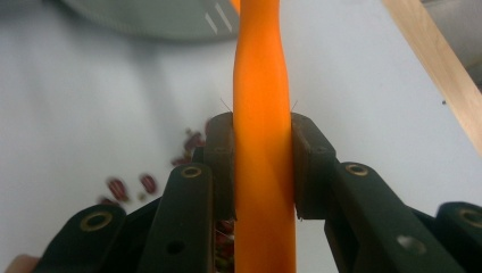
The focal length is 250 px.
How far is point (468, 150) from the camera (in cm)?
26.6
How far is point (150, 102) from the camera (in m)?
0.195
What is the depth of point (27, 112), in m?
0.172
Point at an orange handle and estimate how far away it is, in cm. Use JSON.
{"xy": [265, 254], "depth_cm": 8.0}
